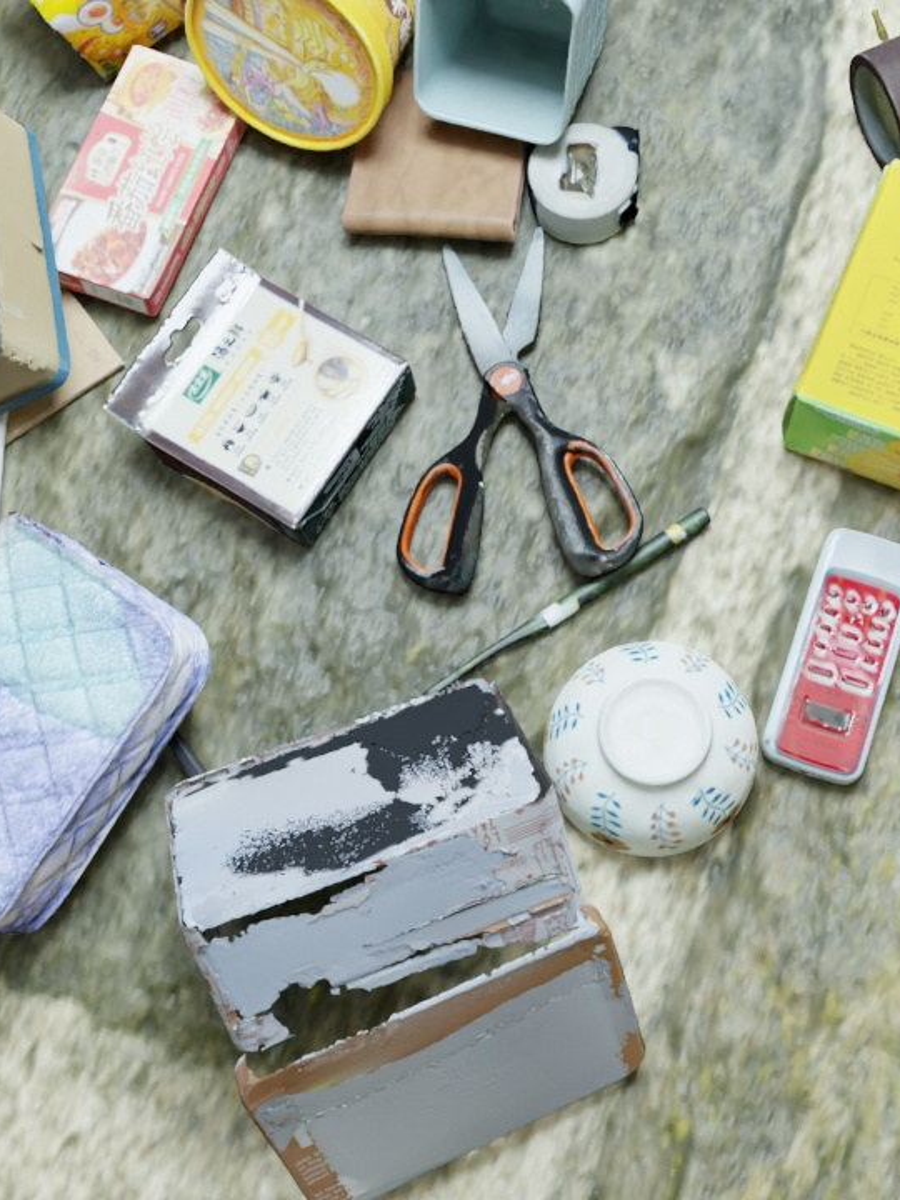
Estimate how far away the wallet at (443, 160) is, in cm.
89.7
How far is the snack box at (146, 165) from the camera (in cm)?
88.7
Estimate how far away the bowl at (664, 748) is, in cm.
78.4
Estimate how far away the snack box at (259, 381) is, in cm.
84.1
